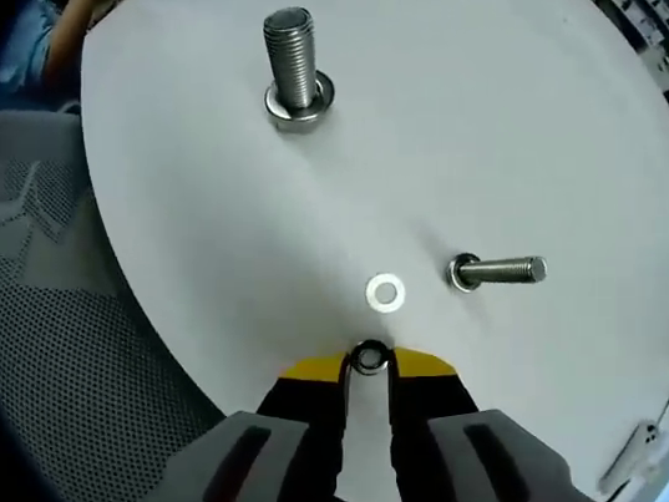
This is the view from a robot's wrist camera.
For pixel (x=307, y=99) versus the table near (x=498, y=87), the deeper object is the table near (x=498, y=87).
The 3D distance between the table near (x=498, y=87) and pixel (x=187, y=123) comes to 21.8 cm.
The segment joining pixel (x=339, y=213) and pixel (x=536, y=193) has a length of 13.0 cm.
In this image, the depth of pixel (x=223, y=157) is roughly 13.2 cm.
